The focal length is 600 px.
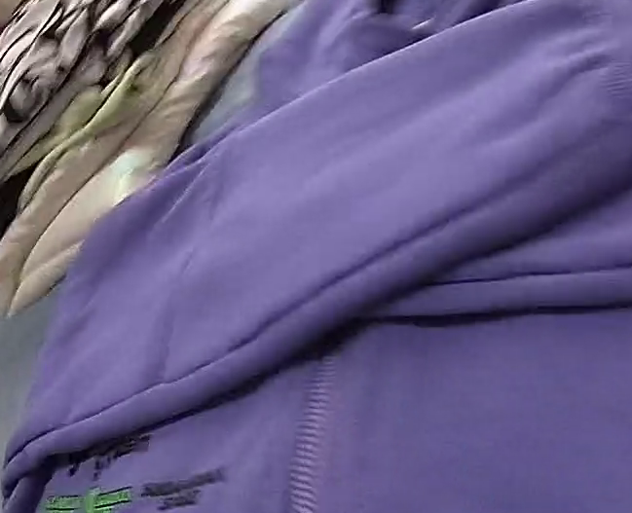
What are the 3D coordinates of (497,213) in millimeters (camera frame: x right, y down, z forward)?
(48, -12, 156)

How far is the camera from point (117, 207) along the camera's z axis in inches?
15.27

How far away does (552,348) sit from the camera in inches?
5.24

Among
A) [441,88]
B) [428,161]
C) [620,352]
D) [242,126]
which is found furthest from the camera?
[242,126]

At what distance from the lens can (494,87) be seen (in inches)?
8.15

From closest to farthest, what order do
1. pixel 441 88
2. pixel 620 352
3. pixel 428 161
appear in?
pixel 620 352 < pixel 428 161 < pixel 441 88

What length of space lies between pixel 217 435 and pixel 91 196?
31.2 cm

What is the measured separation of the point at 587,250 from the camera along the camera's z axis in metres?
0.14

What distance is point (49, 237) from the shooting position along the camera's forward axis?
487 mm

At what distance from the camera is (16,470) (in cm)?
27.6

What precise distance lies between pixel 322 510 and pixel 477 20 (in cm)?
19.9

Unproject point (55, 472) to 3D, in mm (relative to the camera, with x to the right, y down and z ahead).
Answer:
(-137, 97, 268)

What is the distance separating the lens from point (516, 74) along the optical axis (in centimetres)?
20.3

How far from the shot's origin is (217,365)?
0.21 metres

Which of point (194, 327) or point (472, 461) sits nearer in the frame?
point (472, 461)

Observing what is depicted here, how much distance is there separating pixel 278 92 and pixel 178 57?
18.5 cm

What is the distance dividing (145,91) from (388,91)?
25.4 centimetres

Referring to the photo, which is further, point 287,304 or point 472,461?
point 287,304

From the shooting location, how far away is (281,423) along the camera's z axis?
0.18 metres

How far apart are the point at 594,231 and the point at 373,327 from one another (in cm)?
7.1

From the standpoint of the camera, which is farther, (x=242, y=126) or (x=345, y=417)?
(x=242, y=126)

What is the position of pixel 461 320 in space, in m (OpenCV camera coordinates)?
(0.039, 0.017, 0.158)

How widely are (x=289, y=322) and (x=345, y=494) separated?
6.3 cm
